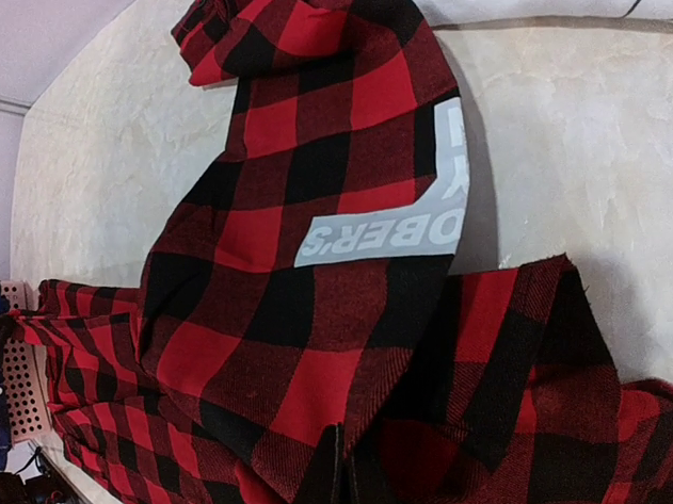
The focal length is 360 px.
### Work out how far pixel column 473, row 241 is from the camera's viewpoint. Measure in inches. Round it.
6

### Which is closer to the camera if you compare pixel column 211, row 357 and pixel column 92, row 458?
pixel column 211, row 357

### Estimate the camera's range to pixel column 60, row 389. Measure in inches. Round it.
14

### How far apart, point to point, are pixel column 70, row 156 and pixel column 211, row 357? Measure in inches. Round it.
16

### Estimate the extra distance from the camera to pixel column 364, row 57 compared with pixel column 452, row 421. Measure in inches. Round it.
2

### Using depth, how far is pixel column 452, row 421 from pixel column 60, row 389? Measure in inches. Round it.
19

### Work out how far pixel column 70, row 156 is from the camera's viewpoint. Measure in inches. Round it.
15

